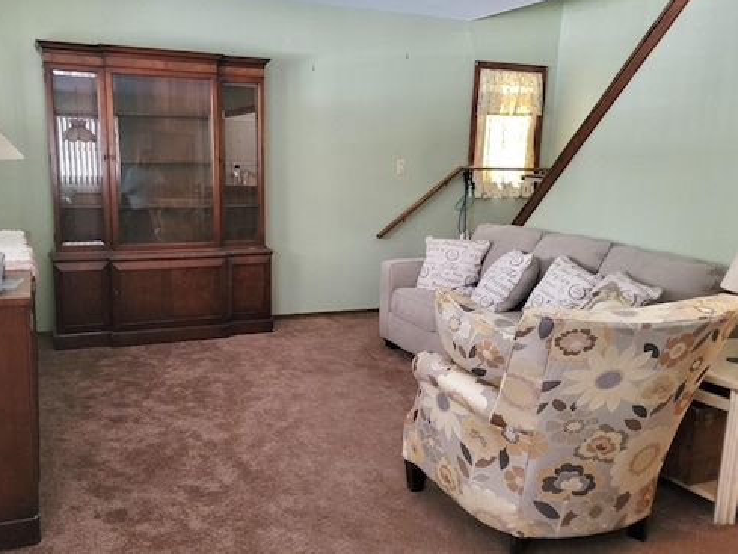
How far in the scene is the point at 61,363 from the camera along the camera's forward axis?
4088 mm

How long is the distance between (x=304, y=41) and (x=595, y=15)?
242 centimetres

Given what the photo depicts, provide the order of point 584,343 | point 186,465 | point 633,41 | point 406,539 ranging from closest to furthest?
point 584,343, point 406,539, point 186,465, point 633,41

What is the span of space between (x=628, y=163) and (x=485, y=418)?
235cm

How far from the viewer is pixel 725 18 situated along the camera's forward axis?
338 cm

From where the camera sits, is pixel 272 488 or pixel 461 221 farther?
pixel 461 221

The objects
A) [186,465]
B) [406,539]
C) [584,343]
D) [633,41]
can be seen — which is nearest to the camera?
[584,343]

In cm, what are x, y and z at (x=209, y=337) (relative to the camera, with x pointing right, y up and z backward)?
(-116, -44, -477)

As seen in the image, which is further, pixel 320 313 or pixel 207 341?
pixel 320 313

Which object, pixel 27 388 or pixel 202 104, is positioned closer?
pixel 27 388

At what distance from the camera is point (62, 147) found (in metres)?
4.31

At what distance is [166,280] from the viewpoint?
15.0 feet

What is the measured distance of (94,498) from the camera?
8.21 feet

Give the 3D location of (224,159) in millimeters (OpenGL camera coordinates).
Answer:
(-1048, 848, -4793)

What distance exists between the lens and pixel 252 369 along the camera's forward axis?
13.5 feet

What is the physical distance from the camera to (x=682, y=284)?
3195 mm

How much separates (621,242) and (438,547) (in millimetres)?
2323

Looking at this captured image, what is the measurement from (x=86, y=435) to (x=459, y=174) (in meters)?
3.92

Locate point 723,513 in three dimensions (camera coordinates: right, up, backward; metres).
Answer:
(1.32, -0.89, -2.54)

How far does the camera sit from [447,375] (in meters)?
2.31

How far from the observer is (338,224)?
5525mm

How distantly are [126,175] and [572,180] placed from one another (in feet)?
9.70

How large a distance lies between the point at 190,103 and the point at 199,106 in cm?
6
